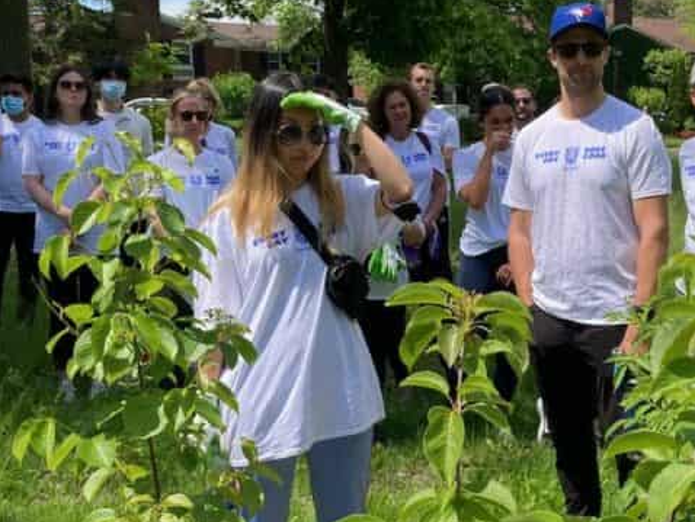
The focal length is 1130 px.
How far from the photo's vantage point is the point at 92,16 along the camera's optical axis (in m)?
40.1

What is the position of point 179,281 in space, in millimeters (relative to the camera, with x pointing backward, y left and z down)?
(-2193, 315, 40)

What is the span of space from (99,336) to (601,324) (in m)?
2.22

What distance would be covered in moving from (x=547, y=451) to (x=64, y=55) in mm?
37407

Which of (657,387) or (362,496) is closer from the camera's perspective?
(657,387)

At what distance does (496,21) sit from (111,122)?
87.3 feet

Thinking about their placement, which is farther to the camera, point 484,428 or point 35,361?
point 35,361

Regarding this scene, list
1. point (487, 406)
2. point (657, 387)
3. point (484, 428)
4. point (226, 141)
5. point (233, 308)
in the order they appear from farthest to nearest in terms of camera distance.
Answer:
1. point (226, 141)
2. point (484, 428)
3. point (233, 308)
4. point (487, 406)
5. point (657, 387)

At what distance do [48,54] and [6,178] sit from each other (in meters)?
32.8

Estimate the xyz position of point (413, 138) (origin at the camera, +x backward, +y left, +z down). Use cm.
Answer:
(-703, -41, -75)

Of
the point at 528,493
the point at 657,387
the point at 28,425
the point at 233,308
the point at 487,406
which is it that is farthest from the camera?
the point at 528,493

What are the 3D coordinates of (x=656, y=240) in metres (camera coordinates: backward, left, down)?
(-3.94, -1.09, -0.07)

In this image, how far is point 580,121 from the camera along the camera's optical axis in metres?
4.10

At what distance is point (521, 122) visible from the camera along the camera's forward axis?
778cm

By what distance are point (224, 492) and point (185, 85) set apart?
14.3 ft

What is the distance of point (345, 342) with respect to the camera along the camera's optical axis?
3.52 metres

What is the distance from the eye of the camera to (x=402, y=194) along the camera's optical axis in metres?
3.81

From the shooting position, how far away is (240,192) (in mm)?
3498

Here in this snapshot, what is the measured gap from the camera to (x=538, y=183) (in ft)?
13.7

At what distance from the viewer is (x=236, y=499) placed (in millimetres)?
2356

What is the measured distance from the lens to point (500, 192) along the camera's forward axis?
22.3ft

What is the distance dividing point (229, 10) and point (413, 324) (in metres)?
22.4
